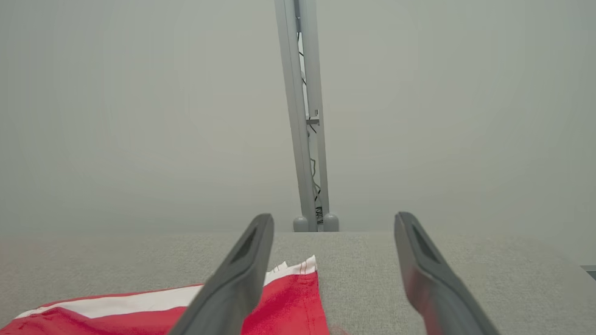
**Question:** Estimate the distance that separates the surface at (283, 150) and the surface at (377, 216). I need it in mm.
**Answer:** ~270 millimeters.

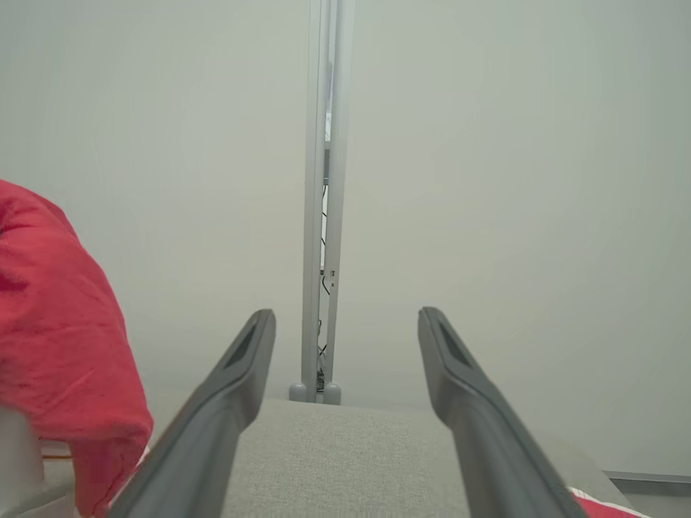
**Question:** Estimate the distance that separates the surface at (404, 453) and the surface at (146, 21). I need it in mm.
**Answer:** ~834 millimeters.

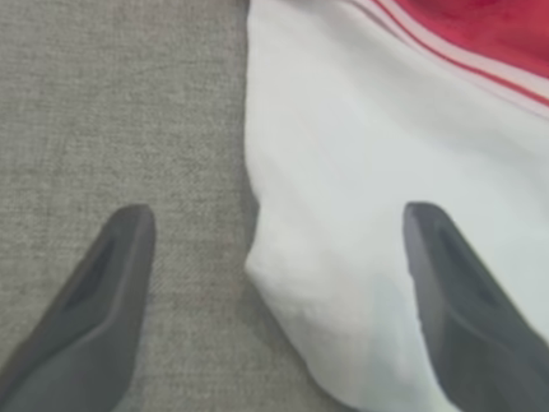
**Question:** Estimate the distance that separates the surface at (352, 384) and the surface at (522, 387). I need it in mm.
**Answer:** ~56 millimeters.

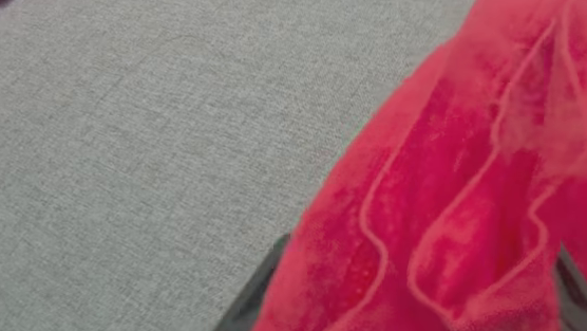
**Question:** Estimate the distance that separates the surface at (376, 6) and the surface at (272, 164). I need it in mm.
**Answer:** ~80 millimeters.

